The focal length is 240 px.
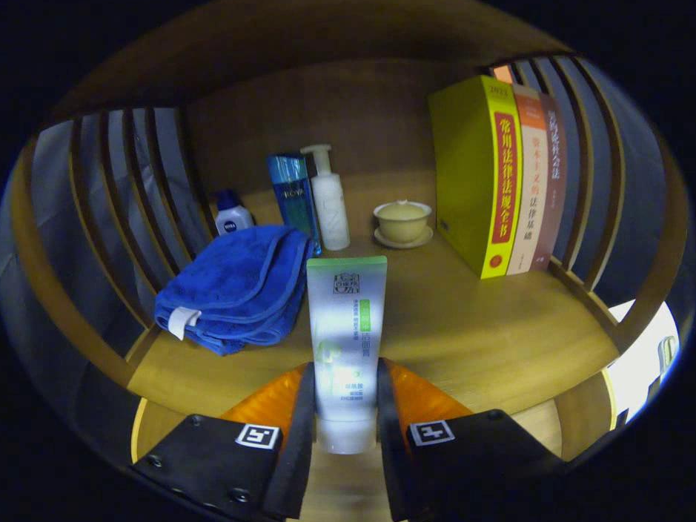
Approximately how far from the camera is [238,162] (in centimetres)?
34.3

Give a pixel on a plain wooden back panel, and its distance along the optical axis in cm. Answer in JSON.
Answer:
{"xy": [340, 119], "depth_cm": 31.1}

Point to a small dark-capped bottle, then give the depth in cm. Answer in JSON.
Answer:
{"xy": [231, 214], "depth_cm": 35.1}

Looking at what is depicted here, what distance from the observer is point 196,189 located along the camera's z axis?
1.136 feet

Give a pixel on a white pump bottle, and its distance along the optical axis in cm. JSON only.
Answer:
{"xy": [327, 199], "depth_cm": 33.6}

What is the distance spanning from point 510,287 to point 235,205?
414 millimetres

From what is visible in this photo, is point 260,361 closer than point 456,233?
Yes

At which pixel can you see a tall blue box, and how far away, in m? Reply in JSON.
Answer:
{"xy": [293, 196], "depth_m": 0.313}

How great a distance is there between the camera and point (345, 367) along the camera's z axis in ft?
0.381

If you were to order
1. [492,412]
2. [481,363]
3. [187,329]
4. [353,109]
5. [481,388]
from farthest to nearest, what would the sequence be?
[353,109] → [187,329] → [481,363] → [481,388] → [492,412]

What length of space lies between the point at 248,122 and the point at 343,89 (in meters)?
0.161

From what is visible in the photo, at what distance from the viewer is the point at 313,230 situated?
34.7 centimetres

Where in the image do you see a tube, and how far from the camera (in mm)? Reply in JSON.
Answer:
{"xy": [347, 340], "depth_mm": 119}

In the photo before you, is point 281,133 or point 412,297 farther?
point 281,133

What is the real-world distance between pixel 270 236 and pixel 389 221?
15.8 centimetres

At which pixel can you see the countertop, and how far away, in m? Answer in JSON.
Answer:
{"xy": [473, 325], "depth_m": 0.201}

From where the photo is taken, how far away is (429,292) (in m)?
0.258

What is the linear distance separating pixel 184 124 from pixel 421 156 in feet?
1.353

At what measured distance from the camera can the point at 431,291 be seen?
25.9 centimetres

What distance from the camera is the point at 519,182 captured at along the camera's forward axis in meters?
0.195

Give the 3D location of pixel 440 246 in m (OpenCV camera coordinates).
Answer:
(0.139, -0.026, 0.347)

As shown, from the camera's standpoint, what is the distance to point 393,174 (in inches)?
14.11

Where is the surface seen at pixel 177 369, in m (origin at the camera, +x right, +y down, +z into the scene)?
(-0.180, 0.130, 0.184)
